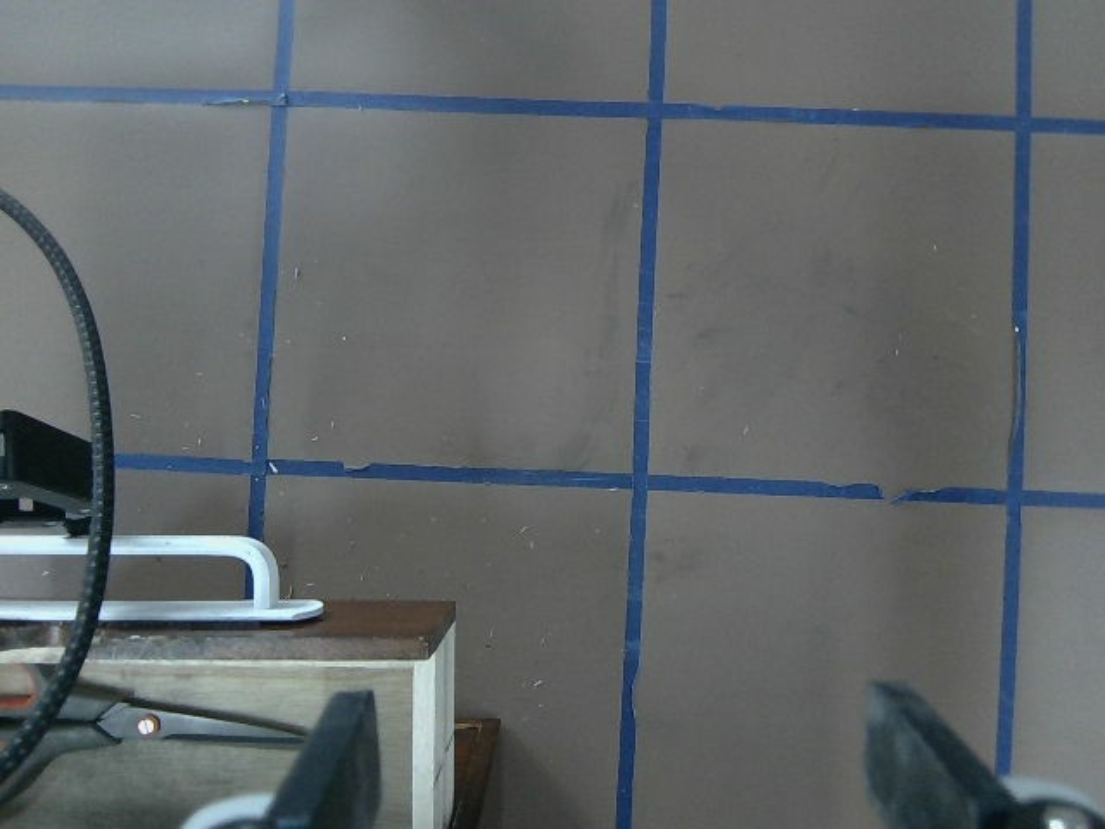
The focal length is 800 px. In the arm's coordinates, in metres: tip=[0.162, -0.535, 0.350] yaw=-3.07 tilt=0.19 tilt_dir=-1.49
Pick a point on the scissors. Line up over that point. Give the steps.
Scissors: pixel (97, 717)
Spot straight below the gripper: (583, 553)
Offset right in the image ≈ -0.228 m
Offset up in the image ≈ -0.058 m
Image right, in the arm's axes = (cos(yaw), sin(yaw)) = (cos(-3.07), sin(-3.07)) = (-0.997, -0.072)
Image up, in the arm's axes = (-sin(yaw), cos(yaw)) = (0.072, -0.997)
Move = offset right * image right + offset up * image up = -0.228 * (-0.997, -0.072) + (-0.058) * (0.072, -0.997) = (0.223, 0.074) m
Goal = tip + move = (0.162, -0.535) + (0.223, 0.074) = (0.385, -0.461) m
Distance to move = sqrt(0.223^2 + 0.074^2) = 0.235 m
Already lined up (within 0.02 m)? 0.235 >= 0.02, so no
